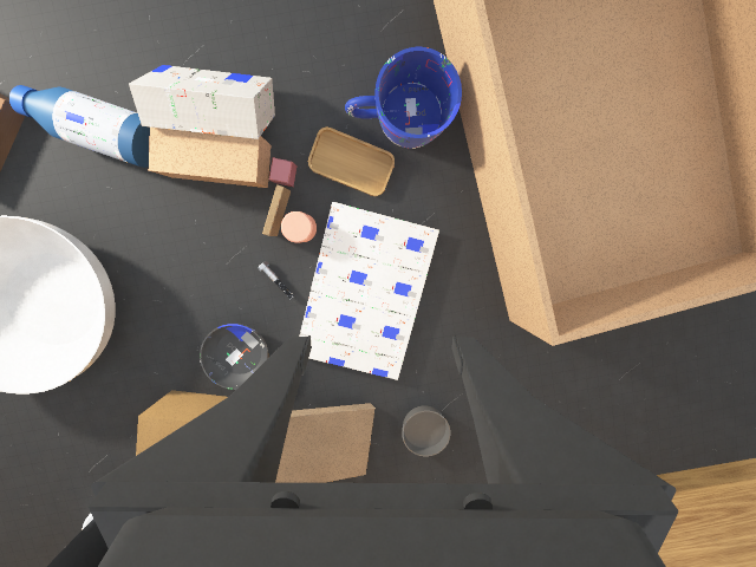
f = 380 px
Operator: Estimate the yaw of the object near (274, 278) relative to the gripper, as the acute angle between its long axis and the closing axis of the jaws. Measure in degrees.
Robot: 49
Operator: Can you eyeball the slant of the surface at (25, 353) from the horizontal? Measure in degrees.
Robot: 32
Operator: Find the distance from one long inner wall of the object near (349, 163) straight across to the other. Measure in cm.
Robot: 4.8
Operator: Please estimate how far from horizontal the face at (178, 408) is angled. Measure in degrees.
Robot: 90
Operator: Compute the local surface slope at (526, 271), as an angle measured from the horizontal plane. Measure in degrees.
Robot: 90
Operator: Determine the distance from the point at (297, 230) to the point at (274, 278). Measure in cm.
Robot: 7.0
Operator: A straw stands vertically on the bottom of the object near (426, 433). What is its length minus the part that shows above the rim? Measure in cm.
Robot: 1.4
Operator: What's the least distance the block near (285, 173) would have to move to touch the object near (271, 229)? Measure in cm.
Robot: 0.4
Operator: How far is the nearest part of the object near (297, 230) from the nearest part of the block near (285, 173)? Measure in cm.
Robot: 3.2
